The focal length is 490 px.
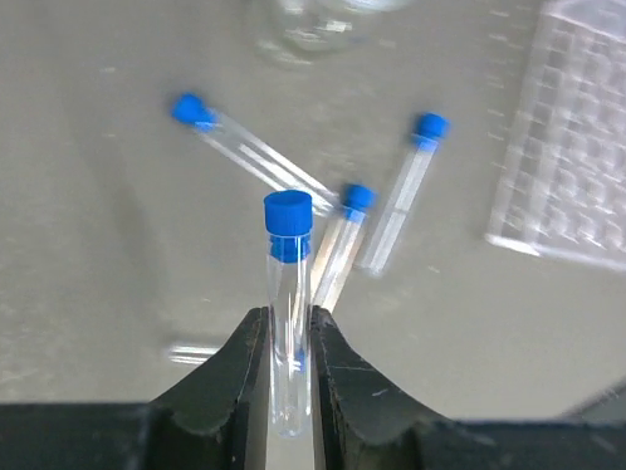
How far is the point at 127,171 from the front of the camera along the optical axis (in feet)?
0.720

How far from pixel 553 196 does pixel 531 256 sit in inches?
1.45

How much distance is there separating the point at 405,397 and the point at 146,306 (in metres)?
0.176

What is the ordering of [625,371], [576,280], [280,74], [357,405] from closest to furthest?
[357,405] < [280,74] < [576,280] < [625,371]

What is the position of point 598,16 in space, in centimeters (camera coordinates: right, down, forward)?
(15.9, -12.1, 28.6)

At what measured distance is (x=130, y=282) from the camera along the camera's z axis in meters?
0.226

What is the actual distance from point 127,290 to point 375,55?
166 mm

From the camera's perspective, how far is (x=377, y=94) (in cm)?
25.1

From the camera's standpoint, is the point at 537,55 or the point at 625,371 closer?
the point at 537,55

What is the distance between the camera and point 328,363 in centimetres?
9.7

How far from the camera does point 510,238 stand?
28.7cm

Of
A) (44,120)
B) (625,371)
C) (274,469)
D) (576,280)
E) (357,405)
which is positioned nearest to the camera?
(357,405)

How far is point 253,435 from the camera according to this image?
8.3cm

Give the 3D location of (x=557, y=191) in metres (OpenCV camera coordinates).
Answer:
(0.141, -0.025, 0.291)

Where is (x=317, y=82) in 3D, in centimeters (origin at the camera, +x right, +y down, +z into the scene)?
(0.2, -7.4, 24.1)

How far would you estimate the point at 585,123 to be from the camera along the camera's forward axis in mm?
291

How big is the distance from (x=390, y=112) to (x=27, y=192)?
0.176 m

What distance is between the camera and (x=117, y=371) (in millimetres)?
229

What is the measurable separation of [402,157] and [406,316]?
0.086 m

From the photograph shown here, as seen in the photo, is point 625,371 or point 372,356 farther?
point 625,371

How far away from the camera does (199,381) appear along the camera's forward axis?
88mm

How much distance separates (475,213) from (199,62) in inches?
6.53

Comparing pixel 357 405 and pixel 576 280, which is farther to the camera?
pixel 576 280
